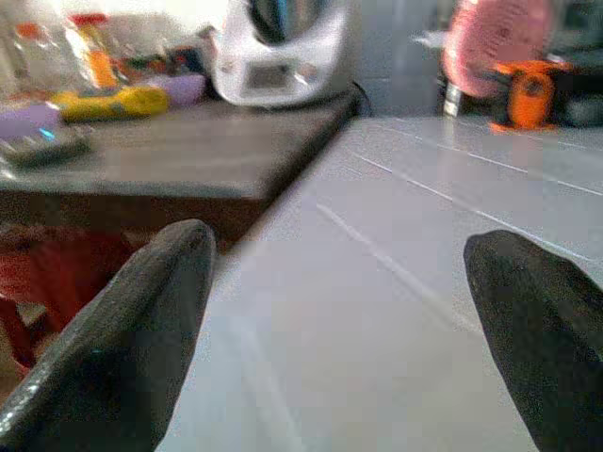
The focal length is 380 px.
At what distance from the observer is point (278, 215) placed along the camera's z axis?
13.46 inches

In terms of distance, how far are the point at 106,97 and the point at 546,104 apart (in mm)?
840

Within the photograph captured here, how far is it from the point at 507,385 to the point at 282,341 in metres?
0.128

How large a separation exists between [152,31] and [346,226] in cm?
107.0

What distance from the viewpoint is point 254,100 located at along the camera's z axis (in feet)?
2.522

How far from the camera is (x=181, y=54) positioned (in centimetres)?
102.9

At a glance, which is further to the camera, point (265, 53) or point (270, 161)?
point (265, 53)

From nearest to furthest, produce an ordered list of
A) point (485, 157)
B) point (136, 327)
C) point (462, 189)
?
1. point (136, 327)
2. point (462, 189)
3. point (485, 157)

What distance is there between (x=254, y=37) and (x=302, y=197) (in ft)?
1.892

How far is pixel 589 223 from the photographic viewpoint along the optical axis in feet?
0.903

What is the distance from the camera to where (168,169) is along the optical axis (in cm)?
49.4

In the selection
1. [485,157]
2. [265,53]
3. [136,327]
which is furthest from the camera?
[265,53]

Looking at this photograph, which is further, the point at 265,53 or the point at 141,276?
the point at 265,53

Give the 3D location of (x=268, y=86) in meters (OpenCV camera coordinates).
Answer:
(-0.066, -0.272, 0.765)

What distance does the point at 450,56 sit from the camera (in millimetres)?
554

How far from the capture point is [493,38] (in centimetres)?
52.9

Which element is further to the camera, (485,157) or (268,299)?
(485,157)

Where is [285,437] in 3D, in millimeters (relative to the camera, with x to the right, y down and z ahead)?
(-6, 84, 148)

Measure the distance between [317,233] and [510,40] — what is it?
44.5cm

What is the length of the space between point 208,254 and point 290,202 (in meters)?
0.271

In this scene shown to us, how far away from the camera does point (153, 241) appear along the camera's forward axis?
0.280 feet

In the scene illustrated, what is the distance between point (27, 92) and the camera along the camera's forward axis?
1133 mm

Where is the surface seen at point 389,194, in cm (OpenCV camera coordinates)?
(8.3, -2.6, 35.8)
